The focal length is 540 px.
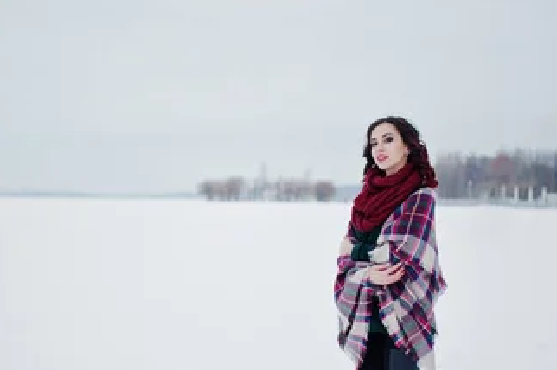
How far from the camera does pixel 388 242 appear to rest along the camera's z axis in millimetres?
2914

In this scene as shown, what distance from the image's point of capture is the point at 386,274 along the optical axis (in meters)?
2.86

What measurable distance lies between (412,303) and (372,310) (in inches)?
9.3

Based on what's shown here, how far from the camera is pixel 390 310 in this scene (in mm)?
2942

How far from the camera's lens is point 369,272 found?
2937 millimetres

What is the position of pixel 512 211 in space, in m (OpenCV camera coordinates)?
(24.27, 2.79, 57.13)

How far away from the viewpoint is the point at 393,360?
301 centimetres

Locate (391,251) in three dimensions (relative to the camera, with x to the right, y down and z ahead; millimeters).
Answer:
(608, 352, 2889)

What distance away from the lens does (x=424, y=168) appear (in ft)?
9.97

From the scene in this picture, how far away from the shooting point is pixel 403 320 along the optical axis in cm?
294

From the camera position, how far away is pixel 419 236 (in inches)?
112

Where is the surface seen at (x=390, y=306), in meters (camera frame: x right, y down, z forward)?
(0.61, 0.66, 2.94)

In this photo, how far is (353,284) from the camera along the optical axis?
3.07m
